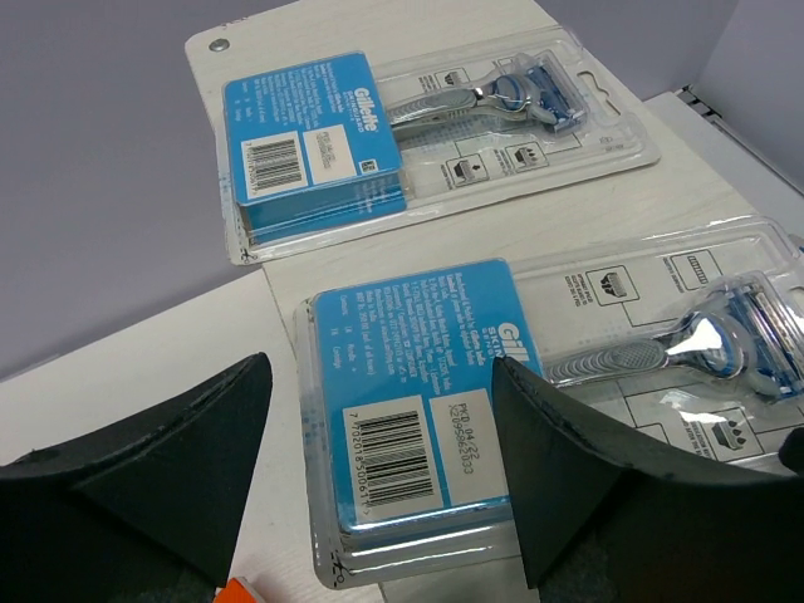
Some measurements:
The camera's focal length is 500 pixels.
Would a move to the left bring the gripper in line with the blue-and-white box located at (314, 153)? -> yes
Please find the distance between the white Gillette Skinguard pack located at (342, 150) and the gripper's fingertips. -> about 10.3 cm
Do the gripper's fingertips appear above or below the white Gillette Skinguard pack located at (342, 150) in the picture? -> below
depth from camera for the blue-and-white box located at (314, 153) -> about 20.7 cm
